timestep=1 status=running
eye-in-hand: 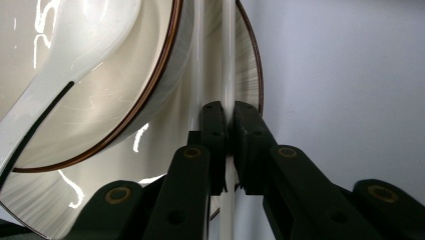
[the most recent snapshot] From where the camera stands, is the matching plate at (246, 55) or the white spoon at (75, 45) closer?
The matching plate
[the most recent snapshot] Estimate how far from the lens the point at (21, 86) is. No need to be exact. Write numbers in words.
Fourteen centimetres
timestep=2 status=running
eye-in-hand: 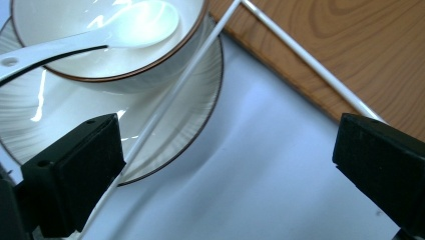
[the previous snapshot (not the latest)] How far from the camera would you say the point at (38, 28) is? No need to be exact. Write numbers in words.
Thirteen centimetres
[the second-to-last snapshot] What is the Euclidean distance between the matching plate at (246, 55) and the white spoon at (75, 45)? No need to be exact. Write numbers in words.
Eleven centimetres
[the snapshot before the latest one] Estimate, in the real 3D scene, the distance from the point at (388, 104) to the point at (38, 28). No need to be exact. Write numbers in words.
Twenty-one centimetres
